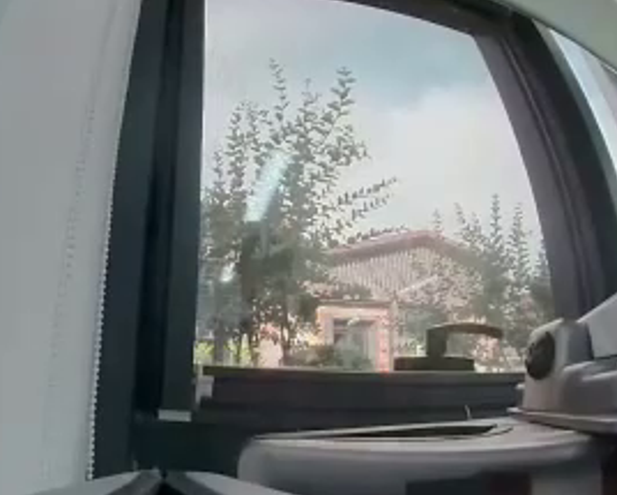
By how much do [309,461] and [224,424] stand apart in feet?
0.82

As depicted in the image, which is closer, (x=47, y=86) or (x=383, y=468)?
(x=383, y=468)

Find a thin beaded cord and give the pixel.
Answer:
(102, 346)

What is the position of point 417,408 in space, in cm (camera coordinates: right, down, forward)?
(12.7, 16.5, 37.3)

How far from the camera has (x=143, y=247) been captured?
301 mm

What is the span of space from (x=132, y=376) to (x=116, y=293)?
77 millimetres

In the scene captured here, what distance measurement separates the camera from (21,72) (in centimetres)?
11.6

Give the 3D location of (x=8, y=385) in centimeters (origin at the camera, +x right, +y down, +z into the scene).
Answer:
(-12.7, 5.9, 10.4)

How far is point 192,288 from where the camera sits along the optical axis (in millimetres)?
335

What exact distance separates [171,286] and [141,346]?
0.07m

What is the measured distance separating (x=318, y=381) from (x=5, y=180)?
1.064ft

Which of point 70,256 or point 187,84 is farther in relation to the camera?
point 187,84

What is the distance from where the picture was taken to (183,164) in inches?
14.91

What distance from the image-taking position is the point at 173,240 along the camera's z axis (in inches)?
13.55

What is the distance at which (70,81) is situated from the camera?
0.584 ft

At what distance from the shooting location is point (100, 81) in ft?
0.81

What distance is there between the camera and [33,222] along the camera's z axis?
0.14 m

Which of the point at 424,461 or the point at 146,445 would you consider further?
the point at 146,445
